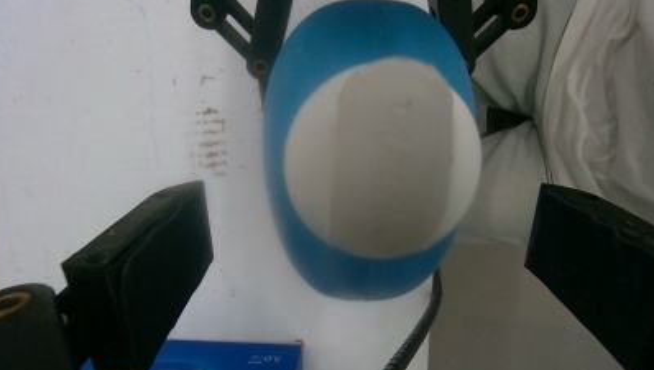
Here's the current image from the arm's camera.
Query: Of the point at (124,309) and the point at (189,64), which is a longer way from the camera?
Result: The point at (189,64)
Query: Would you say the cap at (382,155) sits under 98 millimeters away from the camera? Answer yes or no.
Result: Yes
Query: Looking at this photo, what's the depth of the point at (170,150)?
Result: 384 millimeters
Query: Given the point at (575,84) and the point at (502,309), return the one farther from the camera.
Result: The point at (502,309)
Query: How far is the point at (613,28) from where the picture was taken?
Result: 406 millimeters
Query: the depth at the point at (188,318)?
Result: 410 millimeters
